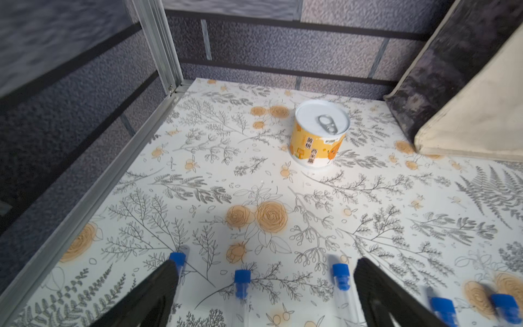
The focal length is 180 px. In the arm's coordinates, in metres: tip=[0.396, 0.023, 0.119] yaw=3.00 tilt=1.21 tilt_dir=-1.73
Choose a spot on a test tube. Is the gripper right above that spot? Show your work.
Test tube: pixel (444, 309)
Going straight down, the gripper lands at: (259, 300)
Offset right in the picture: about 0.168 m
Offset up in the picture: about -0.007 m
Picture right, in the arm's axes = (cos(yaw), sin(yaw)) = (cos(3.00), sin(3.00)) = (-0.990, 0.141)
Picture up, in the arm's axes = (-sin(yaw), cos(yaw)) = (-0.141, -0.990)
Move = offset right * picture right + offset up * picture up = 0.168 * (-0.990, 0.141) + (-0.007) * (-0.141, -0.990) = (-0.165, 0.031) m
Target = tip + move = (0.396, 0.023) + (-0.165, 0.031) = (0.231, 0.054) m
Distance to move = sqrt((-0.165)^2 + 0.031^2) = 0.168 m
Lined up (within 0.02 m)? 0.168 >= 0.02, so no
